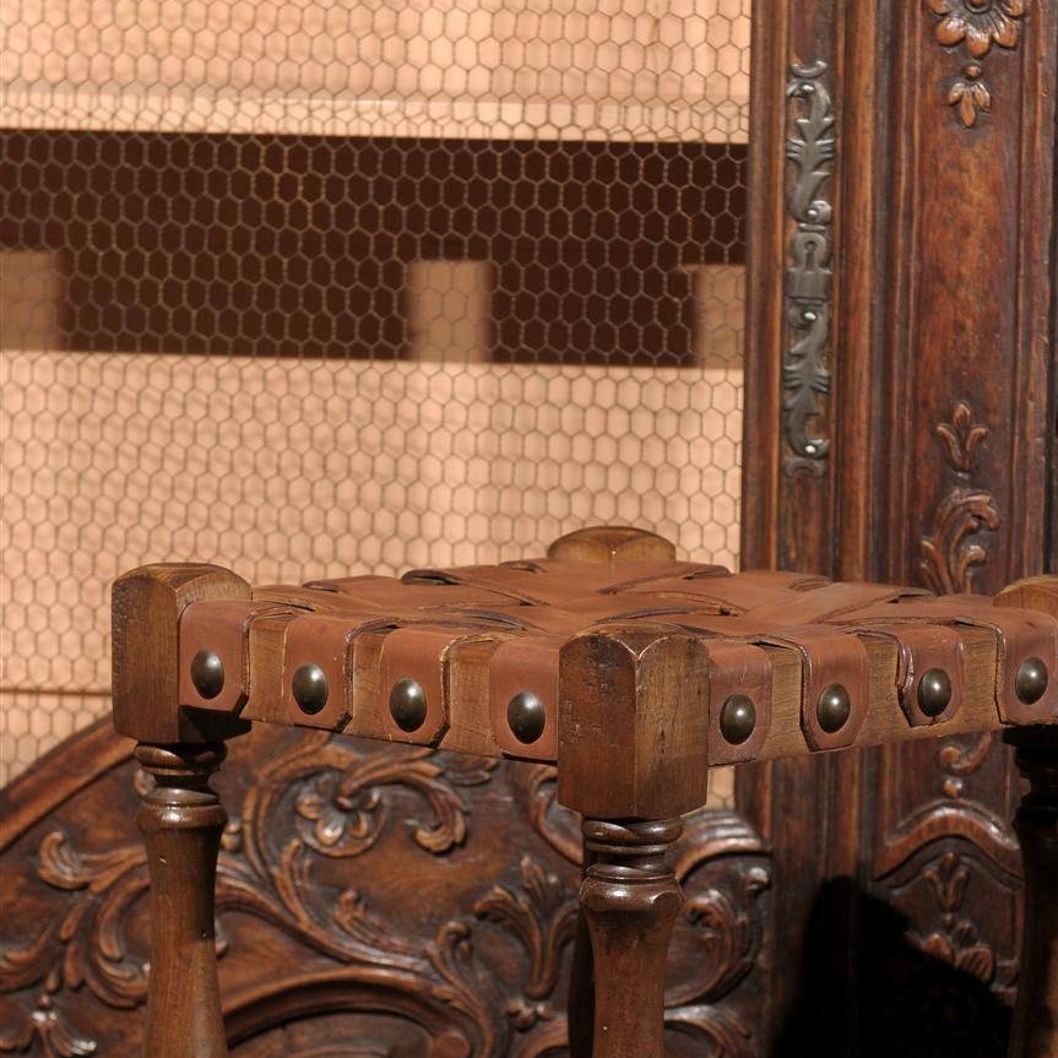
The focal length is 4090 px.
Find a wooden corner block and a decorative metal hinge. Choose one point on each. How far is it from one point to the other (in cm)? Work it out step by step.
Wooden corner block: at (633, 722), depth ≈ 170.6 cm
Decorative metal hinge: at (809, 271), depth ≈ 220.7 cm
Offset in the image plane ≈ 27.2 cm
Depth offset = 220.7 − 170.6 = 50.1 cm
Total distance = √(offset in the image plane² + depth offset²) = √(27.2² + 50.1²) = 57.0 cm
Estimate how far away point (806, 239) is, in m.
2.21
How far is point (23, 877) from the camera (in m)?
2.29
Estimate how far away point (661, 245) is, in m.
2.24
